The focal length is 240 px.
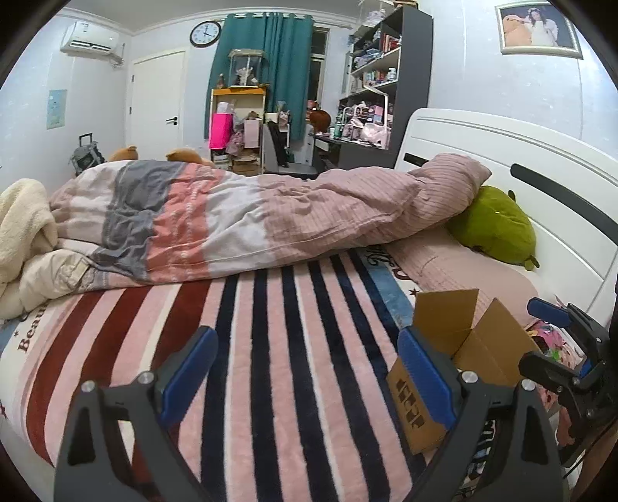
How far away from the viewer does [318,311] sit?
48.7 cm

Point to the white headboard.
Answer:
(541, 185)

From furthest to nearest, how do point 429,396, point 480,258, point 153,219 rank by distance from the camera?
point 480,258, point 153,219, point 429,396

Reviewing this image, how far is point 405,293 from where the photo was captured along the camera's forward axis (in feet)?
1.83

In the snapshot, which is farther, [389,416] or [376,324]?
[376,324]

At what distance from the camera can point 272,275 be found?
0.58 meters

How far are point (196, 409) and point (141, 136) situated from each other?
3345 mm

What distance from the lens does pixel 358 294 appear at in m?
0.54

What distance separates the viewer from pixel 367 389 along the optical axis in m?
0.33

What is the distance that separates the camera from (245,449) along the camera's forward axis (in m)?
0.23

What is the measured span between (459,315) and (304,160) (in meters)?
2.76

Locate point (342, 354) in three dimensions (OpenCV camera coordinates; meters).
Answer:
(0.060, 0.163, 0.394)

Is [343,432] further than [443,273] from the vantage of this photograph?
No

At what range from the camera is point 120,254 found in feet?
1.48

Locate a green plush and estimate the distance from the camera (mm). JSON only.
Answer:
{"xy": [494, 228], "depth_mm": 536}

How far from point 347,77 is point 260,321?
9.071 feet

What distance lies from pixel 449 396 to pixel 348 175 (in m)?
0.67

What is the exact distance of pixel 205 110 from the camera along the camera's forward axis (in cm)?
220.6

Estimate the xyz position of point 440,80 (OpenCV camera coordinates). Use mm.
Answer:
(852, -1167, 1011)
